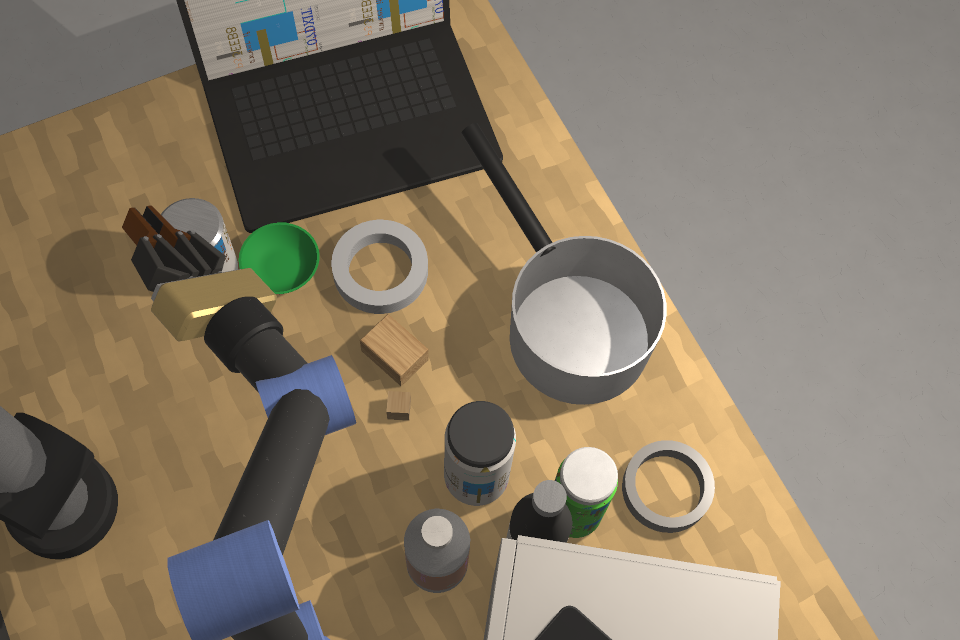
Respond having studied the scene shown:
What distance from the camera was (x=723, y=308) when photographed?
92.11 inches

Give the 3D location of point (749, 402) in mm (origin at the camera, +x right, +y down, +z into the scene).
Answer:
(523, 160, 2259)

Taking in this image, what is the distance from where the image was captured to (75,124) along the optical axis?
145.9 cm

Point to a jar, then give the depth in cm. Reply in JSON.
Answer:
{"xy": [478, 452], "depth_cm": 114.3}

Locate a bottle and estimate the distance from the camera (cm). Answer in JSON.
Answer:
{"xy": [437, 550], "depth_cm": 113.4}

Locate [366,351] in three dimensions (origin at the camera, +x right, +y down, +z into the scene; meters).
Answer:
(-0.130, 0.036, 1.329)

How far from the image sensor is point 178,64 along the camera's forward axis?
2.537m

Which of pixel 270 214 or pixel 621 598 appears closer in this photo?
pixel 621 598

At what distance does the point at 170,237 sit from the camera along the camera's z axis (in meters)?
1.089

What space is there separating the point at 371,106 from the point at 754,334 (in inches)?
44.53

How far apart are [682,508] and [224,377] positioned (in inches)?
21.10

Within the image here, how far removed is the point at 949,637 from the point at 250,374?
1587mm

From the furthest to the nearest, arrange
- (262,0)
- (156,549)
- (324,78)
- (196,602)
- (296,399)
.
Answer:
(324,78) → (262,0) → (156,549) → (296,399) → (196,602)

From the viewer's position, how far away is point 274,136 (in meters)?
1.446

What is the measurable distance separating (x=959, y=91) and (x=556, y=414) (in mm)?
1701

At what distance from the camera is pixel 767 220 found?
7.959 feet

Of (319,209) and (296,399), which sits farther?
(319,209)

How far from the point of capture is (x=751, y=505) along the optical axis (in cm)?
128.6

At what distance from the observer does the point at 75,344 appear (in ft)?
4.391
